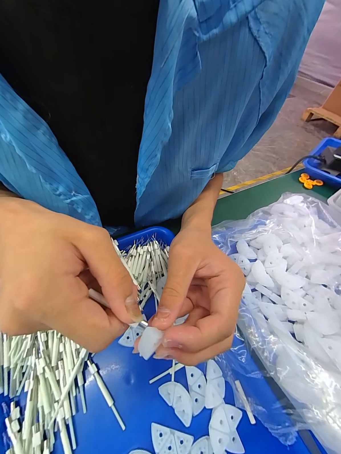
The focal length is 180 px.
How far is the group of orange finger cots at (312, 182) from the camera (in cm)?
45.0
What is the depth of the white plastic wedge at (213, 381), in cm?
18.4
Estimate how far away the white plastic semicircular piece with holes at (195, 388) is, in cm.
18.5
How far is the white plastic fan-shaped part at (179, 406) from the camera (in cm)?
17.7
